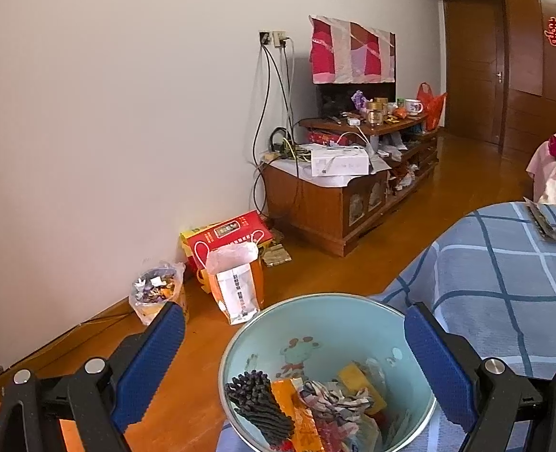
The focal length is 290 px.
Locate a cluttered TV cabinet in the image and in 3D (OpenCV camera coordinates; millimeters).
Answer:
(342, 194), at (271, -135, 1224)

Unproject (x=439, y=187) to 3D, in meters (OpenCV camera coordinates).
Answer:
(1.222, -0.294, 1.983)

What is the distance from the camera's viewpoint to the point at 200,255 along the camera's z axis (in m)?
1.101

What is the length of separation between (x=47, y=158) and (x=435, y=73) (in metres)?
4.020

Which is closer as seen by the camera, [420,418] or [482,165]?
[420,418]

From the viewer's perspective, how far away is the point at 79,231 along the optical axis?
94.1cm

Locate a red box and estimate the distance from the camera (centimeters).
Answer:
[225,239], 119.5 centimeters

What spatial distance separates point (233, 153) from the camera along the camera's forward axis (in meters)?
1.361

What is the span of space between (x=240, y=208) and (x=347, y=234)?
0.551m

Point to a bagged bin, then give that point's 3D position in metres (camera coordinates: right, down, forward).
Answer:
(158, 289), at (-0.457, 0.241, 1.040)

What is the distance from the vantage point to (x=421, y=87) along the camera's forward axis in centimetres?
190.8

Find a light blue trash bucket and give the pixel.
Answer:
(416, 409)

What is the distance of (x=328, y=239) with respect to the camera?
1.399 meters

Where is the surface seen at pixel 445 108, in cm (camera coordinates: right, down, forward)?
(233.9, -166.6, 343.2)

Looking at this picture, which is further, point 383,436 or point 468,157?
point 468,157

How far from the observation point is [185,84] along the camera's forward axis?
108.1 centimetres

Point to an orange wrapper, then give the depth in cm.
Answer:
(306,428), 30.6 cm

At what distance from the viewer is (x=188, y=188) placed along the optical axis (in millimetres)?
1251

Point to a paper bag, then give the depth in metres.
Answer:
(239, 285), 1.023 metres

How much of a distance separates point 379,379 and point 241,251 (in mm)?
813

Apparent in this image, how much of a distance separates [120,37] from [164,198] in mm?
693

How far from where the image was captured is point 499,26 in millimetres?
2230

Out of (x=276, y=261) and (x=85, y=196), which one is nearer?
(x=85, y=196)
